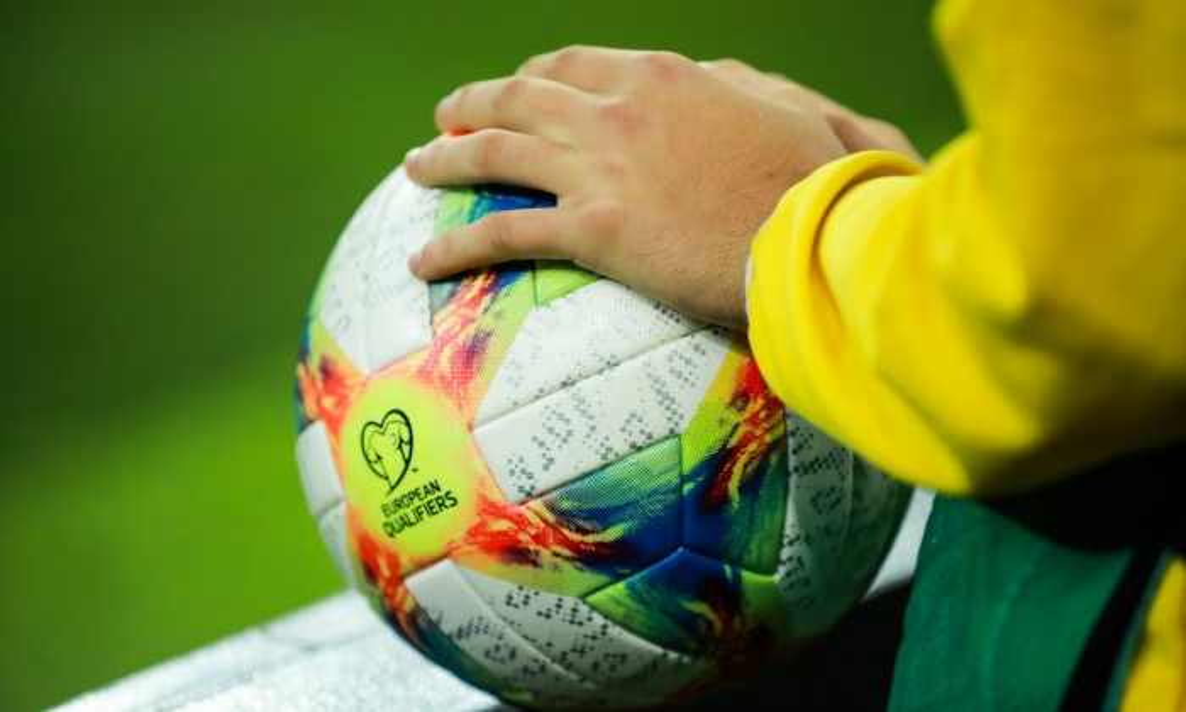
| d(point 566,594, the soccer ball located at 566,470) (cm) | 5 |
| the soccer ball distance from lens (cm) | 64 |
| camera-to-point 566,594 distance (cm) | 65 |
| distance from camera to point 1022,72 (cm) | 44 |
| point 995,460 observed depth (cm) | 47 |
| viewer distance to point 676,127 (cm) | 63 |
